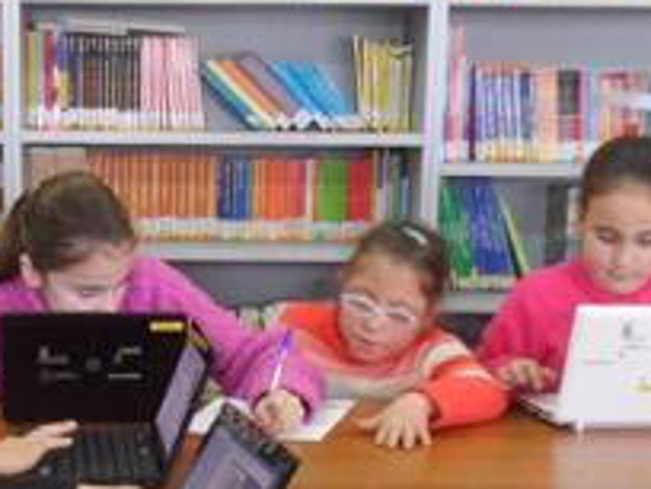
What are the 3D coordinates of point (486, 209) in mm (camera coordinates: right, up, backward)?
(416, 87, -3378)

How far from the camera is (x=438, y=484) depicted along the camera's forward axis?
5.35ft

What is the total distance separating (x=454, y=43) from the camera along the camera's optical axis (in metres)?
3.26

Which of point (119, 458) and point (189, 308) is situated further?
point (189, 308)

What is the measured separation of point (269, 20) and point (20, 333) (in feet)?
5.85

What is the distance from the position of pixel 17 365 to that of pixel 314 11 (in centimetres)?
181

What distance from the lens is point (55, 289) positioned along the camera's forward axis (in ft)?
7.05

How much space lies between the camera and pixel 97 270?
2125 mm

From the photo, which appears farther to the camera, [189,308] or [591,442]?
[189,308]

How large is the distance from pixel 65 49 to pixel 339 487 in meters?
1.82

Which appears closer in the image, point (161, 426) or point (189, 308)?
point (161, 426)

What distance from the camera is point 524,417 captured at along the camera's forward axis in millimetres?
1991

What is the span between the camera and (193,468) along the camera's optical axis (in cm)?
130

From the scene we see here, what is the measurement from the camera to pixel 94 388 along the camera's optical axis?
182cm

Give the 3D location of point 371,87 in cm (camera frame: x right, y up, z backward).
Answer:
(11, 40, -326)

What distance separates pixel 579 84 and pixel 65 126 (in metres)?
1.33

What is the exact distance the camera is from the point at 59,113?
3.07 meters

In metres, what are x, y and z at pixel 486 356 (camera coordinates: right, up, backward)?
(0.30, -0.21, -2.35)

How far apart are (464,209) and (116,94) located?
3.18 ft

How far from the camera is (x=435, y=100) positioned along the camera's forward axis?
10.4 ft

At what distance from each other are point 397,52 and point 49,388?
170cm
